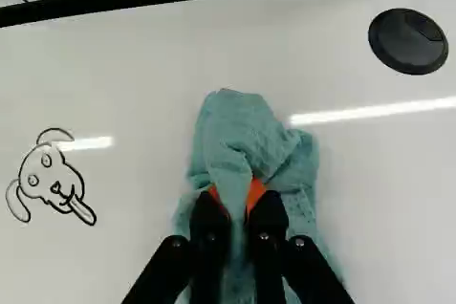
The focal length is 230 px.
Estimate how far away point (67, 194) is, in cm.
21.7
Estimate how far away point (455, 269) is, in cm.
19.8
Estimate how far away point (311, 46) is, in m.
0.258
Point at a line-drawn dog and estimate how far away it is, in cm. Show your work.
Position in the image: (52, 180)
Endpoints: (5, 196), (80, 174)
Span in the image = √((80 - 5)² + (196 - 174)²) = 78 px
Actual span ≈ 7.6 cm
Distance from the camera = focal length × actual span / span in the image = 230 × 7.6 / 78 = 22.4 cm
